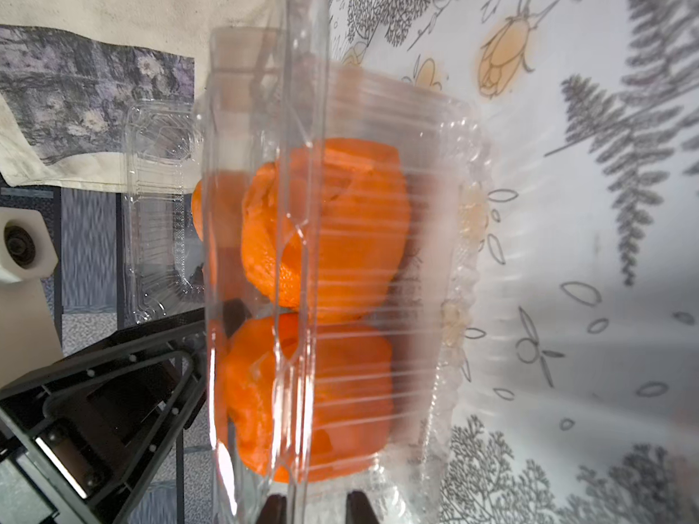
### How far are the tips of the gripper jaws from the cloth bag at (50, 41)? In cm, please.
39

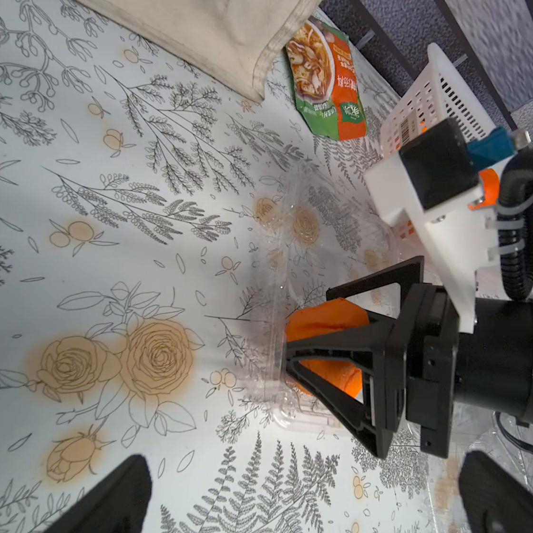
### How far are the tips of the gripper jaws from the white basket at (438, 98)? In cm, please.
37

